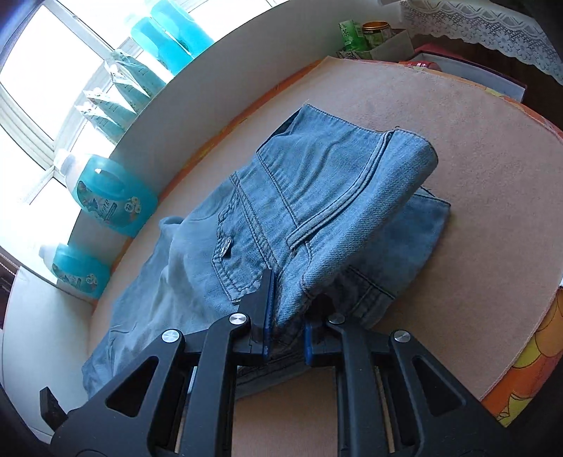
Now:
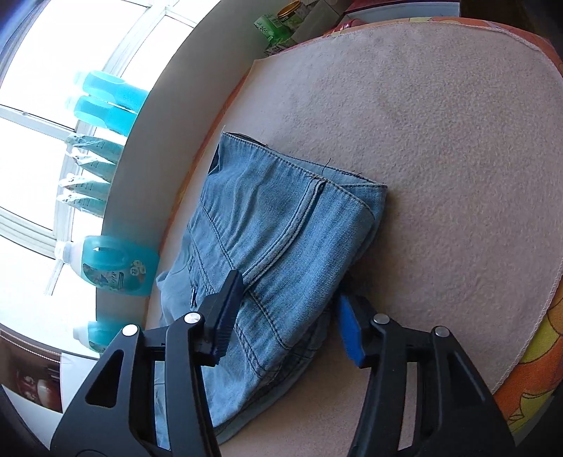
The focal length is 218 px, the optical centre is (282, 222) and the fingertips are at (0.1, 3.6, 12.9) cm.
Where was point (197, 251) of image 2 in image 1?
[248, 201]
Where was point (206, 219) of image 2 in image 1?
[265, 173]
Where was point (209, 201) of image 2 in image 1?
[272, 157]
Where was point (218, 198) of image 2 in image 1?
[284, 154]
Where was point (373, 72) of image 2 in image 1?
[449, 117]
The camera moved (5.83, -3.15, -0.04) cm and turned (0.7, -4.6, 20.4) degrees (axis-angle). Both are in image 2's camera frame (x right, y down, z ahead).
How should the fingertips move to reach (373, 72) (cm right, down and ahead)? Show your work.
In image 1: (449, 117)
Lens distortion: too large to triangulate
Estimated depth ≈ 14.7 cm
Right of the camera ≈ 8.1 cm
Down from the camera ≈ -13.4 cm
From the fingertips = (right, down, depth) - fingertips = (8.1, -13.4, 14.7) - (0.1, 3.6, 12.9) = (8.0, -17.0, 1.8) cm
Between the fingers? no
